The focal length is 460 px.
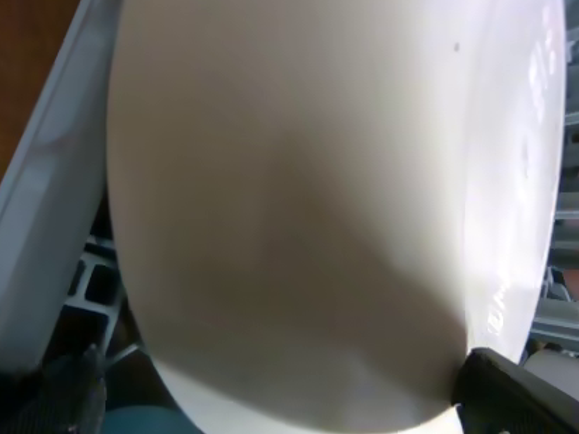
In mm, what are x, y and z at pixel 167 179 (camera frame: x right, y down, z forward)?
(-21, -7, 80)

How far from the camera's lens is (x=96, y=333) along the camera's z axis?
15.9 cm

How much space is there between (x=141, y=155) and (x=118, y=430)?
0.404 ft

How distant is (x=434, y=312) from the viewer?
93mm

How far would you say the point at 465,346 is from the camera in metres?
0.099

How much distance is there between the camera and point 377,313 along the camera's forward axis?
0.291 feet

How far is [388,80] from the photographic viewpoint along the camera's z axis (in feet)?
0.261

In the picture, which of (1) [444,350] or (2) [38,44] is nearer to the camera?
(1) [444,350]

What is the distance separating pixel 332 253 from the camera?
8.3 centimetres

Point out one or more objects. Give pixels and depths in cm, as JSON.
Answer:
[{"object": "blue cup", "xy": [139, 427], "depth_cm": 16.4}]

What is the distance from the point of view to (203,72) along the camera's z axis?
7.6cm

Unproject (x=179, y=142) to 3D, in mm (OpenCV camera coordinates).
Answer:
(-19, -13, 78)

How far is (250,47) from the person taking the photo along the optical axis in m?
0.075

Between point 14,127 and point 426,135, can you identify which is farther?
point 14,127

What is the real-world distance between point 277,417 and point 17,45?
0.507 ft

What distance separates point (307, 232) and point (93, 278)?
107 mm

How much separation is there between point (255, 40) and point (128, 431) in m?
0.147

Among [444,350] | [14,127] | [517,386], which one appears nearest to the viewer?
[517,386]
